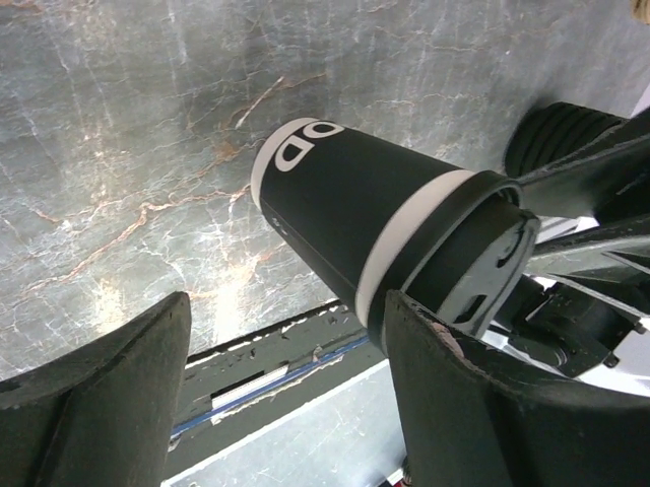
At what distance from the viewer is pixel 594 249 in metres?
0.196

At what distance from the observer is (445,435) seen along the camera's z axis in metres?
0.092

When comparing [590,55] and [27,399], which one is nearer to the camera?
[27,399]

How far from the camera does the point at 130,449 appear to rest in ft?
0.295

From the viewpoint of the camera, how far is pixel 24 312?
0.182 meters

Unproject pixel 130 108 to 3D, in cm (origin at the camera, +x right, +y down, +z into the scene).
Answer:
(-7.8, -5.4, 16.9)

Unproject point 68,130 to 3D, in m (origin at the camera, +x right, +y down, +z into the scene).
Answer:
(-0.097, -0.043, 0.158)

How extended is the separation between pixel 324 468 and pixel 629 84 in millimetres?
591

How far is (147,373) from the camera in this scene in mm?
100

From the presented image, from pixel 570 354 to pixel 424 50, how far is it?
0.327 m

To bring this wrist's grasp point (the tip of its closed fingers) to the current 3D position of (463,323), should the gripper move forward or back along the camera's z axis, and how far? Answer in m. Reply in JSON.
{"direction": "forward", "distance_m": 0.034}

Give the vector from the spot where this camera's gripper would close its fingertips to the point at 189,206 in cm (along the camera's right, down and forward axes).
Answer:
(-5.4, -3.7, 6.4)

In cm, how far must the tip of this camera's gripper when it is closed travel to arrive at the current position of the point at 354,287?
3.2

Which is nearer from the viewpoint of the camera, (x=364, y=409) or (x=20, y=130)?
(x=20, y=130)

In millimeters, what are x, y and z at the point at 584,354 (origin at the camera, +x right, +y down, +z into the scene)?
(240, 103, 423)

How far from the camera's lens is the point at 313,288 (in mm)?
323

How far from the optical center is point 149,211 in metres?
0.199

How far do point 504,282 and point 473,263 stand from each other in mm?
41

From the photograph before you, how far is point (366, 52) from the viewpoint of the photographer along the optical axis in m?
0.239

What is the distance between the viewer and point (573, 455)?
55mm

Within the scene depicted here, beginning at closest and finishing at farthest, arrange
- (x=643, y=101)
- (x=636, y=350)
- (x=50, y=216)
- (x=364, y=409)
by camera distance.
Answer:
(x=50, y=216), (x=636, y=350), (x=364, y=409), (x=643, y=101)

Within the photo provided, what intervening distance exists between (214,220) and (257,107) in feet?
0.204

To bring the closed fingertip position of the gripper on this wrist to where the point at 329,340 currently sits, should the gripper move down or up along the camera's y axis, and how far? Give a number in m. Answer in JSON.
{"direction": "down", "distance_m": 0.065}

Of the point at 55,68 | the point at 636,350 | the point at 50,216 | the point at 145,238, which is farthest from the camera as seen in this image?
the point at 636,350

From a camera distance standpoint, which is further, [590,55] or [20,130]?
[590,55]

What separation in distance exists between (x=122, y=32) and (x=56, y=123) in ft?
0.135
